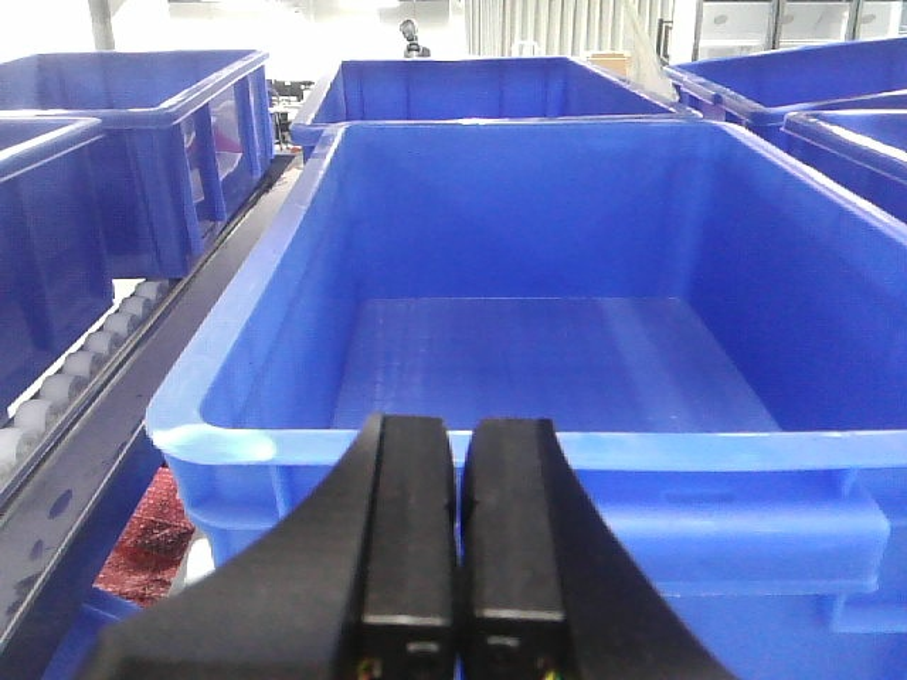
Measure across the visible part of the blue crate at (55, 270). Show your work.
Physical size ~ 19.7 cm
Edges: (55, 119), (55, 357)
Apparent size = 357 - 119 = 238 px
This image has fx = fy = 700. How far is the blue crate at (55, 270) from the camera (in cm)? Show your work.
Distance from the camera = focal length * physical size / apparent size = 700 * 19.7 / 238 = 57.9 cm
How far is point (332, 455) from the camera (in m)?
0.187
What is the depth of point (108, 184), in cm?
66.5
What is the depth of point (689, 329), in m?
0.575
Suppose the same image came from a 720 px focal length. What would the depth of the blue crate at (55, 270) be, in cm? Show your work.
Distance from the camera = focal length * physical size / apparent size = 720 * 19.7 / 238 = 59.6 cm
